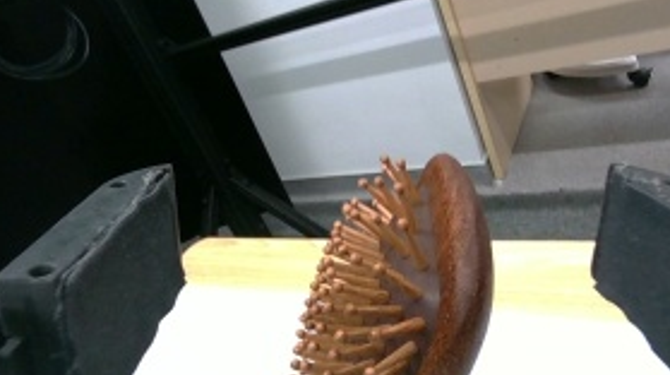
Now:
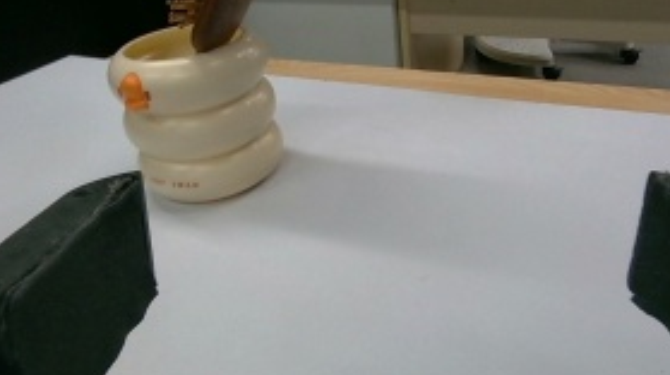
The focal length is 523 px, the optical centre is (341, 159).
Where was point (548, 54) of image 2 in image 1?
[633, 59]
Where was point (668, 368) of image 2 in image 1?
out of view
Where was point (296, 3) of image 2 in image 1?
[345, 82]
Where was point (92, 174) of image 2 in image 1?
out of view
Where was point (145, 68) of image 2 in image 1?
out of view
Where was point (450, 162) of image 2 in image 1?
out of view
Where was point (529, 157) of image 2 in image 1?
out of view
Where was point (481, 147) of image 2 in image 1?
out of view
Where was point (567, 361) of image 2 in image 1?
out of view
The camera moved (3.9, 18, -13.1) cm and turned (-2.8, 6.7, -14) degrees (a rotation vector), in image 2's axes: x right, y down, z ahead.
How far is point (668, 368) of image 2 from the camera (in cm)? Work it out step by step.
Match in image 1: out of view, so can't triangulate
Depth by eye: about 20.7 cm
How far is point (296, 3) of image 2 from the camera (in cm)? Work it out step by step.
Match in image 1: (345, 82)
Lens distortion: small
Corrected for the turn = (345, 82) rotated by (2.8, -6.7, 14) degrees = (306, 51)
Parallax in y = 51 - 3 = 48 px
Pixels from centre = 51 - 159 = -108 px
Depth = (focal length * move down - pixels from centre * move ahead) / parallax = (523 * 18 - (-108) * (-13.1)) / 48 = (9414 - 1414.8) / 48 = 7999.2 / 48 = 166.7 cm
